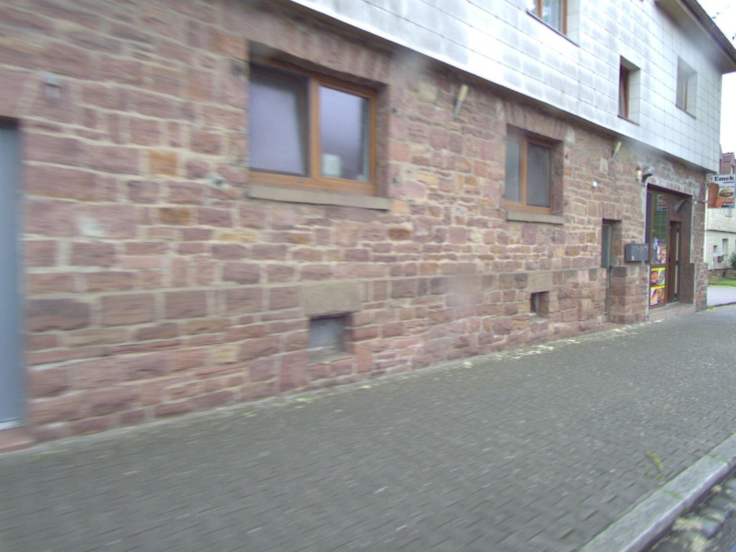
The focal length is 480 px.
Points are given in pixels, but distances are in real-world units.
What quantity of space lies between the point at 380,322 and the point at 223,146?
2325 mm

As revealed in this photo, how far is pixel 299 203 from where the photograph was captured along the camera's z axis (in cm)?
463

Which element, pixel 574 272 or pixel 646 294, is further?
pixel 646 294

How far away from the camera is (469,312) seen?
618 cm

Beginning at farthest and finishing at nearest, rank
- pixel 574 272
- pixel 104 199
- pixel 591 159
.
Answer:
pixel 591 159, pixel 574 272, pixel 104 199

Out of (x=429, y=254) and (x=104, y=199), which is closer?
(x=104, y=199)

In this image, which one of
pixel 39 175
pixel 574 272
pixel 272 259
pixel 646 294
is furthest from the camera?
pixel 646 294

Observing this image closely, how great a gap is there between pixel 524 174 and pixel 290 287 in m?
4.60

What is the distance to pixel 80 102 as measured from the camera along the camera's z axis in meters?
3.49

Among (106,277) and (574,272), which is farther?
(574,272)

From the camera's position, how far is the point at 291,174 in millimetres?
4811

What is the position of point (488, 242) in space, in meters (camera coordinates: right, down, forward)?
(1.67, -0.44, 6.52)

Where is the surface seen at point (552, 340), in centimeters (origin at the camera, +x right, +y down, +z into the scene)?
(296, 99, 755)

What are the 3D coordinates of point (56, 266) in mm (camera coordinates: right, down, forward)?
(-2122, -66, 3431)

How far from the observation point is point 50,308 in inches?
132

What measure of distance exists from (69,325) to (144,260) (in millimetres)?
673

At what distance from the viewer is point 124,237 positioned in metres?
3.67

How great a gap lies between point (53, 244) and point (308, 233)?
6.75 ft

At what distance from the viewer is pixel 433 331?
19.0ft

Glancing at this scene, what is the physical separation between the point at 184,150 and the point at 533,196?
18.2 ft

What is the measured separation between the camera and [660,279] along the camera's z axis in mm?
11404

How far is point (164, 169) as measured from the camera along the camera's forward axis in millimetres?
3854

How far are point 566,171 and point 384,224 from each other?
13.7 feet
